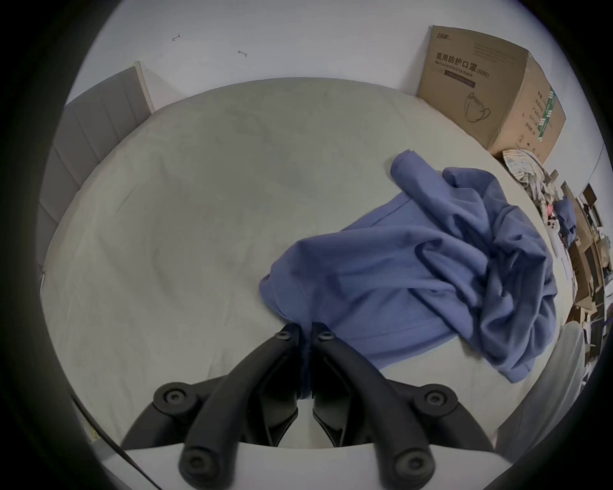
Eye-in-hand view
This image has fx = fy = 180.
> Taking depth into account, what's the distance between the point at (250,160) and the point at (294,94)?
37 cm
> Distance of the point at (294,94) from camera < 92 cm?
yes
> Give the 3D distance separating the point at (434,208) and the point at (270,203).
18 cm
> Tell me the distance between the point at (256,154) and the point at (407,292).
24 cm
> ok so the point at (407,292) and the point at (184,169), which one is further away from the camera in this shot
the point at (184,169)
> How far does the point at (270,203) lie from the point of view of this shot?
18 cm
> what depth is the point at (250,160) at
21 cm
> From where this photo was taken, how far away is the point at (256,154)?
22 cm
